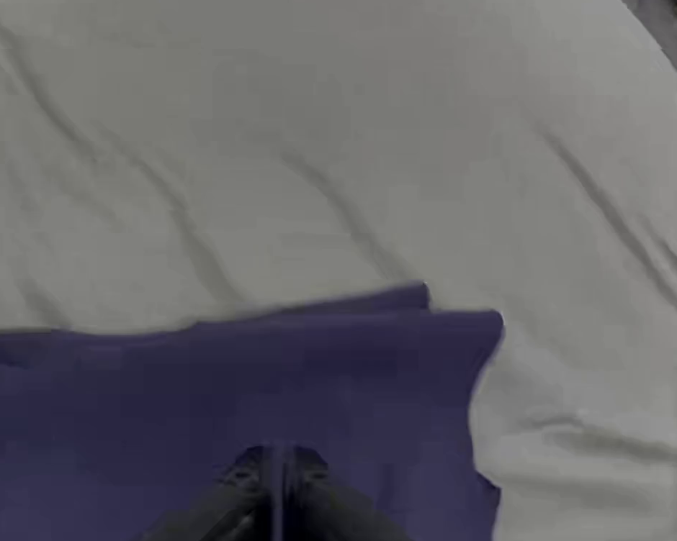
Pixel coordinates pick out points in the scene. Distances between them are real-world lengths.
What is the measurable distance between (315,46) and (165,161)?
0.13 meters

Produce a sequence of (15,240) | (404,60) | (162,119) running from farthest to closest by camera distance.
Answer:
(404,60) > (162,119) > (15,240)

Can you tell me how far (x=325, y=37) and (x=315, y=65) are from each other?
1.27 inches

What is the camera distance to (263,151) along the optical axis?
0.21m

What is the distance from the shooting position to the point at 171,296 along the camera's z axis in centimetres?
17.2

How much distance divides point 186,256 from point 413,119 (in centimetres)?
15.5

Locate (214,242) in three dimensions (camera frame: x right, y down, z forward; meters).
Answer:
(-0.057, -0.013, 0.185)

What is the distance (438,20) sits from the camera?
0.28 m

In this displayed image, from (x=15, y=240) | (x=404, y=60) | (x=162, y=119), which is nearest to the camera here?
(x=15, y=240)

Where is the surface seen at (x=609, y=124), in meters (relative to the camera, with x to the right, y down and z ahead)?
(0.237, -0.125, 0.294)

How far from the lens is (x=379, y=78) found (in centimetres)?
24.4

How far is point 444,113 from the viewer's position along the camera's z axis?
0.24 m

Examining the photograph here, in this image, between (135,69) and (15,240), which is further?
(135,69)

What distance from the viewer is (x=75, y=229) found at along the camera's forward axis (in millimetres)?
170

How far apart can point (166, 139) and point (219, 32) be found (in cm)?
9.5

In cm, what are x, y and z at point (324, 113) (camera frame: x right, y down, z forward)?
(-0.6, -9.0, 22.4)

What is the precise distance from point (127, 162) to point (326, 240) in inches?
4.37

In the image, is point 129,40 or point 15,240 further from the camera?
point 129,40

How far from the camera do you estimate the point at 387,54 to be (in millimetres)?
254

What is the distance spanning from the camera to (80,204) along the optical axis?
0.17 meters

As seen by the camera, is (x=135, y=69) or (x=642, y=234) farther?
(x=642, y=234)

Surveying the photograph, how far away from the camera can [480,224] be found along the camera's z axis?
22.7 centimetres

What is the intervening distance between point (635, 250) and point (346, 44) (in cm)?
25.6
